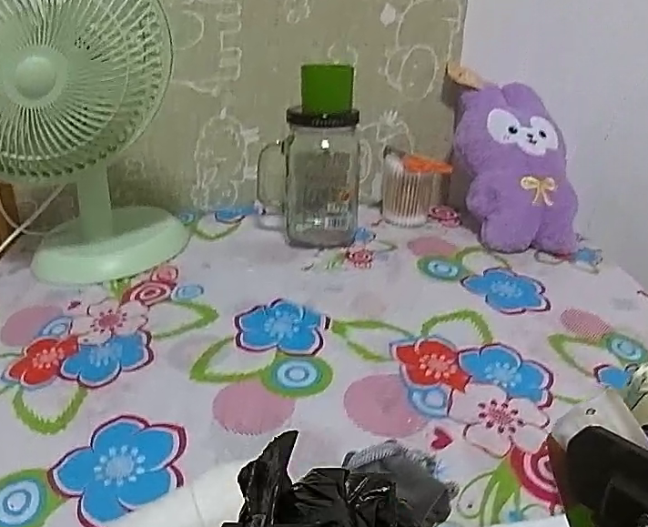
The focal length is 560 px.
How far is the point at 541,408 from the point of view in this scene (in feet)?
1.17

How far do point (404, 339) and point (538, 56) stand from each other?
463 millimetres

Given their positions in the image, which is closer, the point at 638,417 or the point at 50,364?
the point at 638,417

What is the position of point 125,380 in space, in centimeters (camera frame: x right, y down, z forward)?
(-14.2, 7.9, 37.5)

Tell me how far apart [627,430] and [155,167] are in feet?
2.08

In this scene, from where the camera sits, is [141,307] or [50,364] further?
[141,307]

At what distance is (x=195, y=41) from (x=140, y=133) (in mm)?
208

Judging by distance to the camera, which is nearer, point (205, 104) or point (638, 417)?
point (638, 417)

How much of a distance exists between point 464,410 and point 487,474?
5.8 cm

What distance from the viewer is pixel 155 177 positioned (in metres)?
0.67

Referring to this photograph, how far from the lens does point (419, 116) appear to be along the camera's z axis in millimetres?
683

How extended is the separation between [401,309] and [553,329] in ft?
0.44

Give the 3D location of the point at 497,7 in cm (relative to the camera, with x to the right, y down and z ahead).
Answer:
(21.0, -33.2, 63.1)

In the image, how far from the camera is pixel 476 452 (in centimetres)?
31.6

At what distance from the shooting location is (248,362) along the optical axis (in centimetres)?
39.5

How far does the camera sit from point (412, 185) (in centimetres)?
62.9

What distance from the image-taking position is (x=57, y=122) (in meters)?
0.41

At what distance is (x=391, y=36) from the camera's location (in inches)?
25.11

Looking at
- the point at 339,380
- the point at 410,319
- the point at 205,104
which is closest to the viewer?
the point at 339,380

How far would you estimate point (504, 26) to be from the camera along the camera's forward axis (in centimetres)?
64.2

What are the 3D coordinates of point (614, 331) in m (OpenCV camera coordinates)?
(0.261, 0.050, 0.455)

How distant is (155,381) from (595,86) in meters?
0.67

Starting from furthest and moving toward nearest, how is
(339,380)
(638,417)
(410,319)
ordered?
(410,319), (339,380), (638,417)
